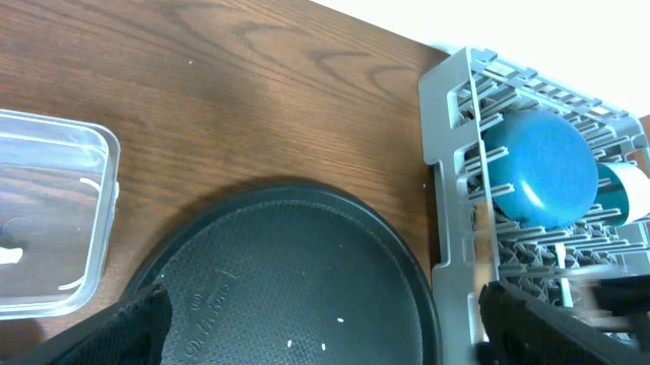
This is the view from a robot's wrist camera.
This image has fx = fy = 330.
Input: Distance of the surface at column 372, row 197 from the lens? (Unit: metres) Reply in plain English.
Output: In this image, the depth of the surface at column 372, row 197 is roughly 0.448 metres.
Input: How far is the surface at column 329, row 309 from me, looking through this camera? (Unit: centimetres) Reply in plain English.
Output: Measured from the camera, the surface at column 329, row 309 is 37.5 centimetres away.
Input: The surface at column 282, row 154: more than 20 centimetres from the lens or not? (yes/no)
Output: yes
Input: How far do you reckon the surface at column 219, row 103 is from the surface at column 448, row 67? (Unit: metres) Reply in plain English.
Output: Between the surface at column 219, row 103 and the surface at column 448, row 67, the distance is 0.340 metres.
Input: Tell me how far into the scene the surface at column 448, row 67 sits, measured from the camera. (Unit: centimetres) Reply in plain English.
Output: Looking through the camera, the surface at column 448, row 67 is about 50.0 centimetres away.
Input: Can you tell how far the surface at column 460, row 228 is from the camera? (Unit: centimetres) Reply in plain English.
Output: Relative to the camera, the surface at column 460, row 228 sits at a depth of 42.5 centimetres.
